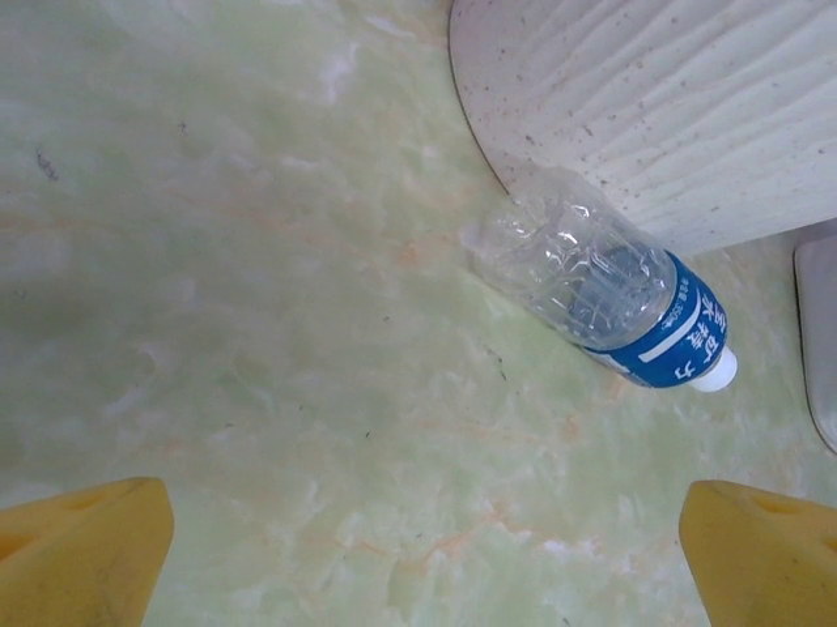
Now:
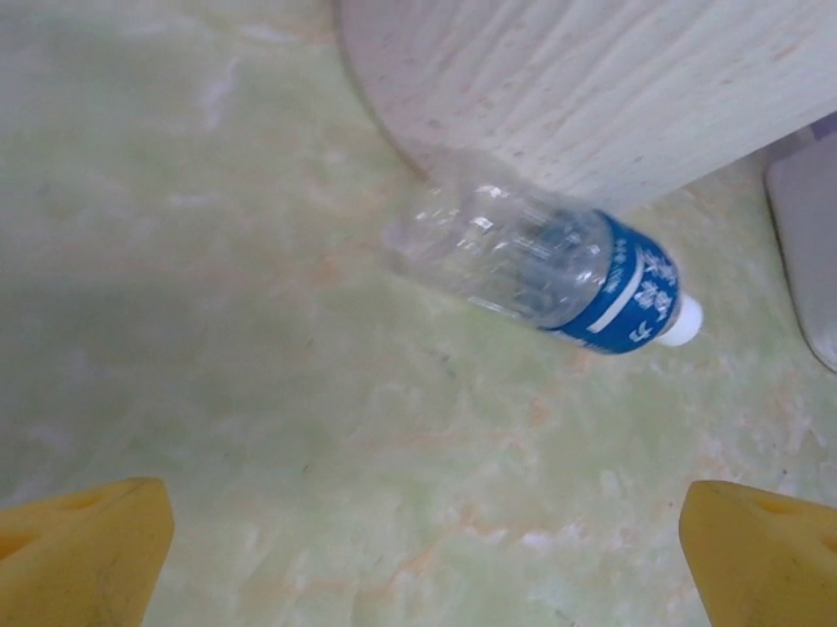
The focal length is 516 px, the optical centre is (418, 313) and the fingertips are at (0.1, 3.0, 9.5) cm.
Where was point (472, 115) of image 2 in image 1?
[571, 138]
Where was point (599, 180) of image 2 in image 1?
[672, 222]
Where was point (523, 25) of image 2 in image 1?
[644, 65]
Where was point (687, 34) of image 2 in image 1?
[798, 102]
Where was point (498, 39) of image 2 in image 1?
[616, 74]
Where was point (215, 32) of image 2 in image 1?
[344, 15]
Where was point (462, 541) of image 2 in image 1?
[492, 534]
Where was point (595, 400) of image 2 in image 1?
[623, 428]
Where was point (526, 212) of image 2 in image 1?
[612, 236]
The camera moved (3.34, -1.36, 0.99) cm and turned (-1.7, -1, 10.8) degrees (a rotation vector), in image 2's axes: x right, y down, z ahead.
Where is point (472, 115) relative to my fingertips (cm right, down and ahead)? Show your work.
In image 1: (571, 138)
Lens distortion: small
Corrected for the turn = (571, 138) rotated by (1.7, 1, -10.8) degrees = (545, 93)
Disparity in x = 545 − 472 = 73 px
Pixels from centre = 545 − 418 = 127 px
Depth = (focal length × move right − pixels from centre × move ahead) ÷ disparity = (516 × 3.34 − 127 × 0.99) ÷ 73 = (1723.44 − 125.73) ÷ 73 = 1597.71 ÷ 73 = 21.9 cm
Right of the camera = (x − centre x) × depth ÷ focal length = (472 − 418) × 21.9 ÷ 516 = 2.3 cm
Down from the camera = (y − centre y) × depth ÷ focal length = (115 − 313) × 21.9 ÷ 516 = -8.4 cm
Offset = (right, down, depth) − fingertips = (2.3, -8.4, 21.9) − (0.1, 3.0, 9.5) = (2.2, -11.4, 12.4) cm
Between the fingers? no
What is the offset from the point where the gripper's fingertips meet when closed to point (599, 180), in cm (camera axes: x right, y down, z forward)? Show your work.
In image 1: (672, 222)
Lens distortion: small
Corrected for the turn = (672, 222) rotated by (1.7, 1, -10.8) degrees = (662, 158)
Disparity in x = 662 − 599 = 63 px
Pixels from centre = 662 − 418 = 244 px
Depth = (focal length × move right − pixels from centre × move ahead) ÷ disparity = (516 × 3.34 − 244 × 0.99) ÷ 63 = (1723.44 − 241.56) ÷ 63 = 1481.88 ÷ 63 = 23.5 cm
Right of the camera = (x − centre x) × depth ÷ focal length = (599 − 418) × 23.5 ÷ 516 = 8.2 cm
Down from the camera = (y − centre y) × depth ÷ focal length = (180 − 313) × 23.5 ÷ 516 = -6.1 cm
Offset = (right, down, depth) − fingertips = (8.2, -6.1, 23.5) − (0.1, 3.0, 9.5) = (8.1, -9.1, 14.0) cm
Between the fingers? no
